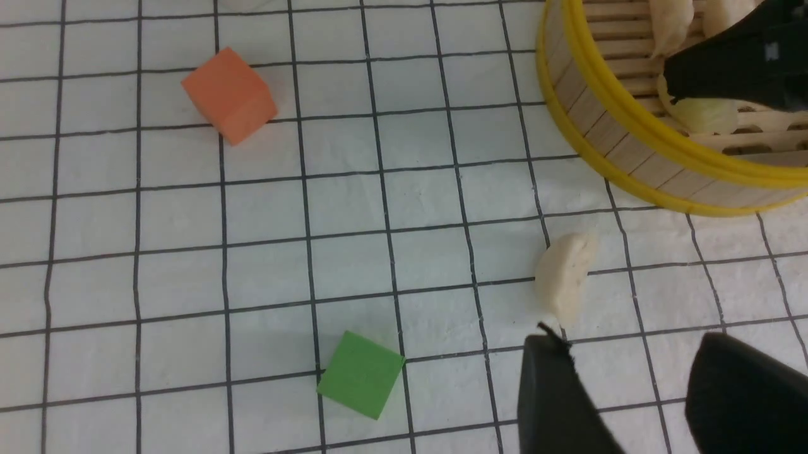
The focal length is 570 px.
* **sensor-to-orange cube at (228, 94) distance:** 33.1 cm
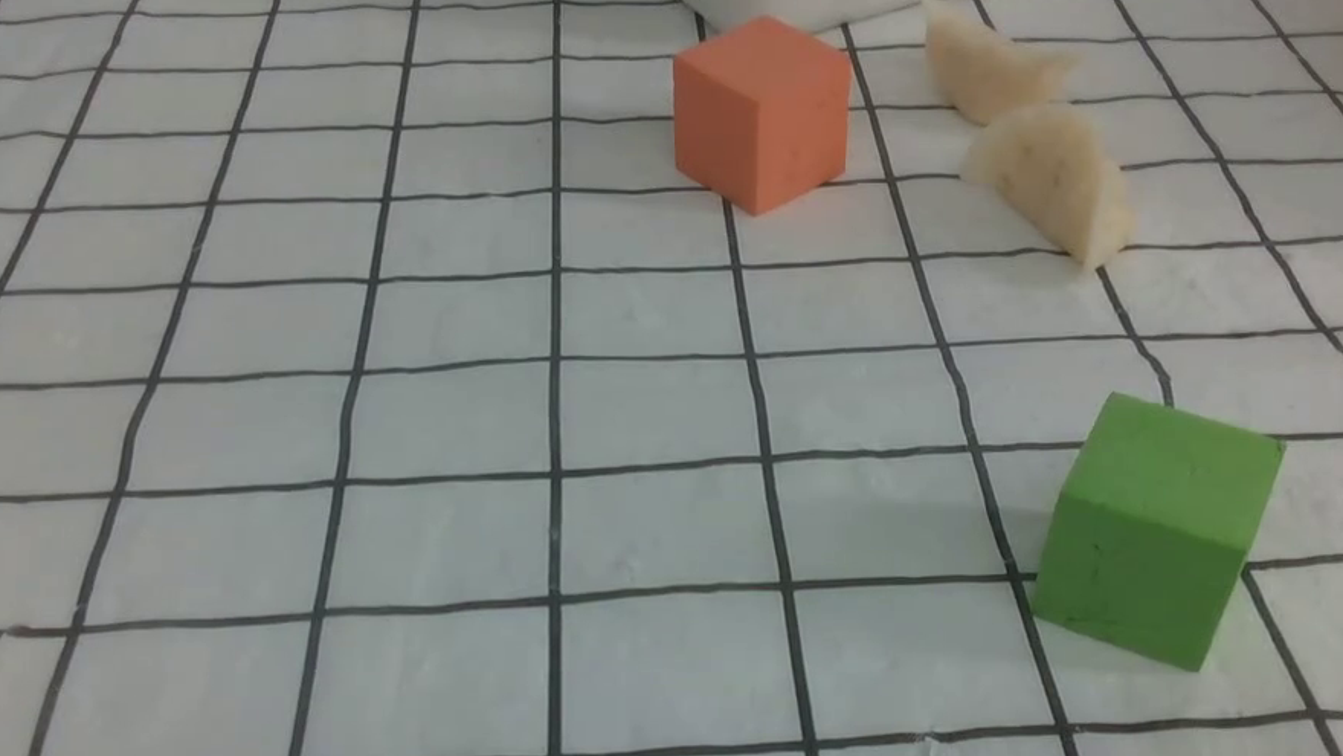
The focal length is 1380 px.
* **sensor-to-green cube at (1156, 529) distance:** 25.7 cm
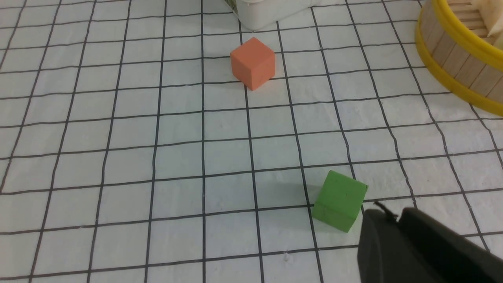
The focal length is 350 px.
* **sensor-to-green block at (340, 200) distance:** 29.0 cm
